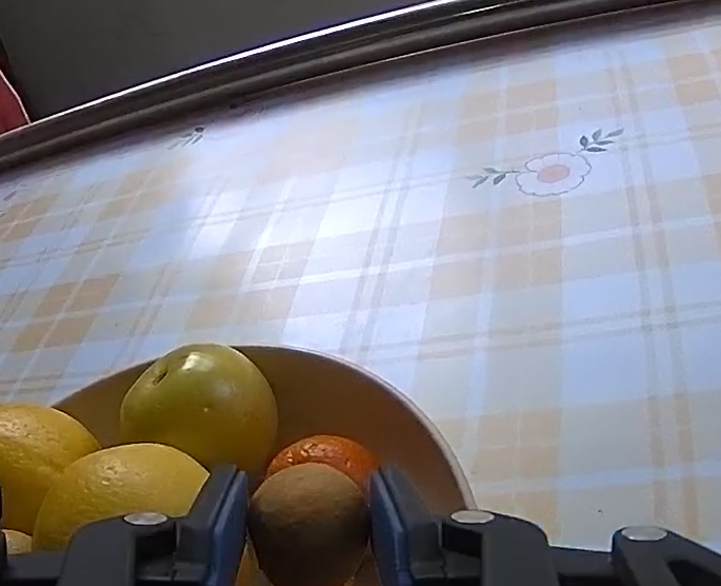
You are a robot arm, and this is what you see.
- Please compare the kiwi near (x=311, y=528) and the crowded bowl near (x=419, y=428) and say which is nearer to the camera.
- the kiwi
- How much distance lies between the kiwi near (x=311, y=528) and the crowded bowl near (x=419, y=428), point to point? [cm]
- 8.1 centimeters
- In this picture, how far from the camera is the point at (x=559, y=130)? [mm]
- 336 millimeters
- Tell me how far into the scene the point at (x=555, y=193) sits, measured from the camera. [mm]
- 304 millimeters
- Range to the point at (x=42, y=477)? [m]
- 0.207 meters
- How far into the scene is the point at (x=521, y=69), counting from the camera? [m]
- 0.392 meters
